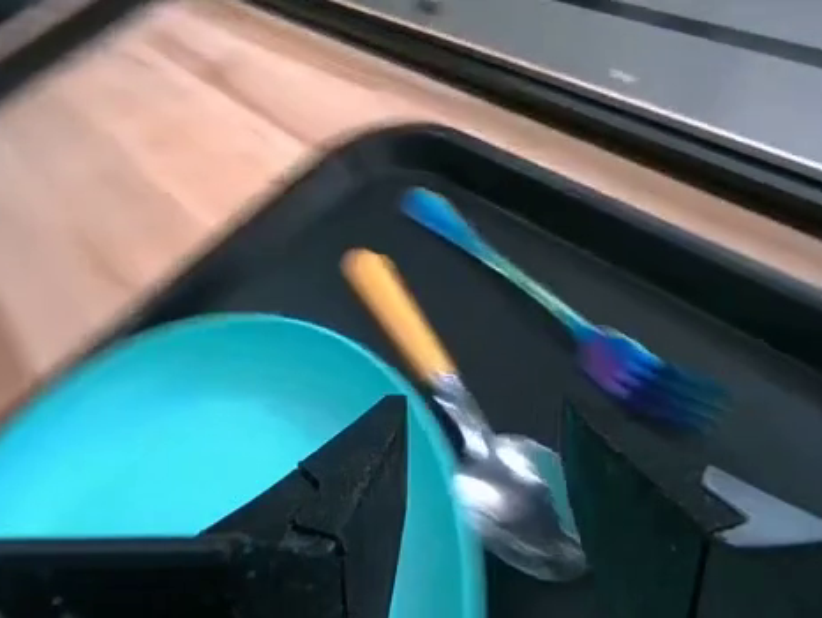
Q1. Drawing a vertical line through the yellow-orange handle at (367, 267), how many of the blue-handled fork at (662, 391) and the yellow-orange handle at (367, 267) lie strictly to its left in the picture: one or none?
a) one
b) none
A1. b

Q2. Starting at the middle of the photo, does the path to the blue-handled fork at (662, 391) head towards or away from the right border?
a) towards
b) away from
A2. a

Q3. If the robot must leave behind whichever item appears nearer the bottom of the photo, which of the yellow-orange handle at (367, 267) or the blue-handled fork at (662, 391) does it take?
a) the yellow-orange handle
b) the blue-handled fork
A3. a

